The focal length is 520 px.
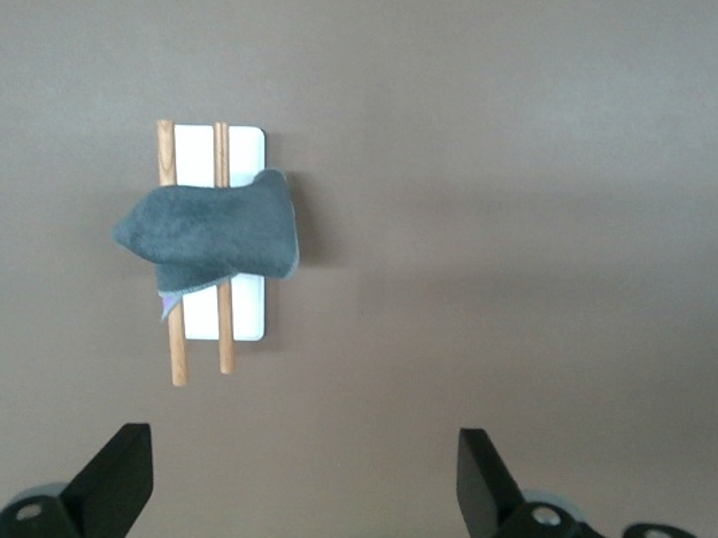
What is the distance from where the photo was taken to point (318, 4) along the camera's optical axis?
53.2 centimetres

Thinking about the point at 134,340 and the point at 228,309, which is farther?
the point at 134,340

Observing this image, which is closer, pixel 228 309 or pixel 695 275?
pixel 228 309

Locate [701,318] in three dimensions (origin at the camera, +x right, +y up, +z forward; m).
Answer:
(0.403, -0.058, 0.624)

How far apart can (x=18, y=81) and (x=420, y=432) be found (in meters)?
0.603

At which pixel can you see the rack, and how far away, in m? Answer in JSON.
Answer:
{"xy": [226, 322], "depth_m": 0.501}

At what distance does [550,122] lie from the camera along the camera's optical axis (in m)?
0.569

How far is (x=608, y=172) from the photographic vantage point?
583 mm

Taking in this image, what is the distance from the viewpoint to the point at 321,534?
66.6 cm

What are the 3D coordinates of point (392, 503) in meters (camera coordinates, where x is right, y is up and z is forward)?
(0.042, -0.296, 0.660)

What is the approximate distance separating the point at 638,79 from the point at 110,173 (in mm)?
582

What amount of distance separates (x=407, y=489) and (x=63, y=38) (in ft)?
2.134

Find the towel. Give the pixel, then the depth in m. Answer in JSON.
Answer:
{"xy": [211, 232], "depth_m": 0.439}

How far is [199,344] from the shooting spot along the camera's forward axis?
1.991ft

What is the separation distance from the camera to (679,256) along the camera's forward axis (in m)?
0.607

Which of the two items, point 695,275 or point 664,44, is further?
point 695,275

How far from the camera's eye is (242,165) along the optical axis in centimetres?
55.8

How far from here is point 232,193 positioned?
44.5 cm

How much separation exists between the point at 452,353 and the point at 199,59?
0.433 meters
